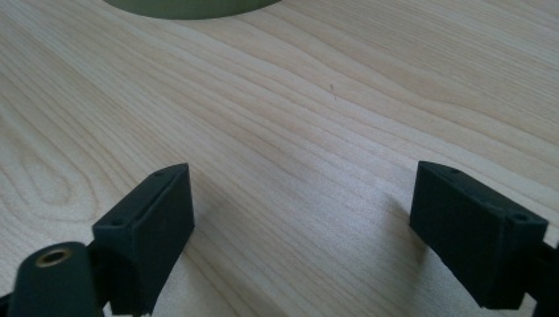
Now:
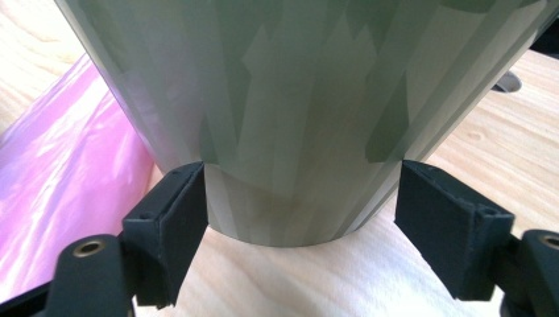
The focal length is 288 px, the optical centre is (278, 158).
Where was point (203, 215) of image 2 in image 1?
on the gripper
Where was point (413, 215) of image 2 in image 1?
on the gripper
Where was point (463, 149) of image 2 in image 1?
out of view
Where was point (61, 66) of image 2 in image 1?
out of view
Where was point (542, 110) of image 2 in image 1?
out of view
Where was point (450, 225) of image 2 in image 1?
on the gripper
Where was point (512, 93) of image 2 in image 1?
out of view
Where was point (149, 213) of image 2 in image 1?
on the gripper
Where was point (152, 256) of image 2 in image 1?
on the gripper
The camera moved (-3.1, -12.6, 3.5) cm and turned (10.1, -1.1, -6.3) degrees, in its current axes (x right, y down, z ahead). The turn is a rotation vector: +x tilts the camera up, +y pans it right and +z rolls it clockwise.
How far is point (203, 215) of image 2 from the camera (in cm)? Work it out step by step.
Same point in image 1: it moves with the camera, so can't triangulate
Depth by eye ≈ 8.9 cm
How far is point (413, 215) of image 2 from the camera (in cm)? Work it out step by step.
Same point in image 1: it moves with the camera, so can't triangulate
Depth by eye ≈ 8.5 cm
